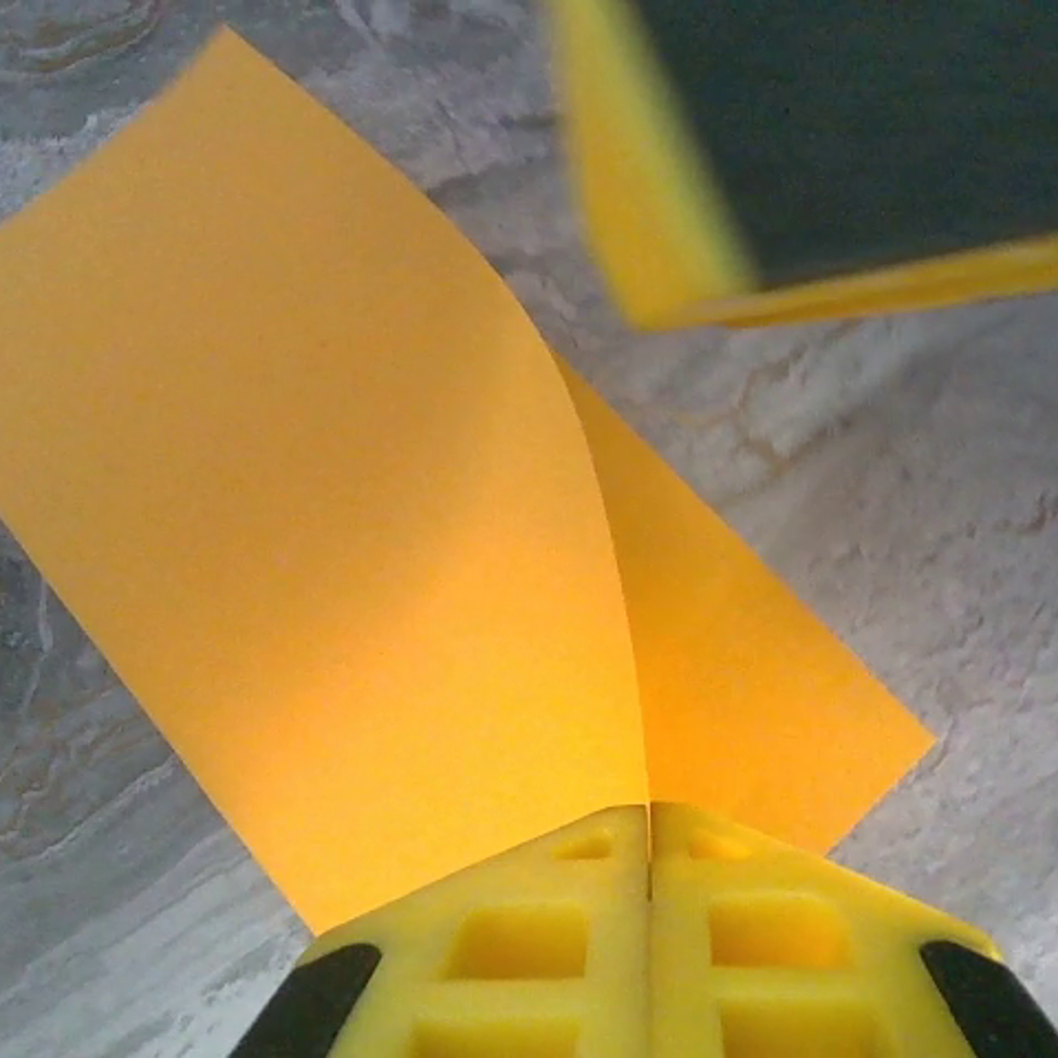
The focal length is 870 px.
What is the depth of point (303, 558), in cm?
15.9
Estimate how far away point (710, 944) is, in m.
0.068
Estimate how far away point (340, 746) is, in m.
0.151
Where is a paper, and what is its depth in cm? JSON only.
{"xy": [408, 596], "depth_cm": 15.6}
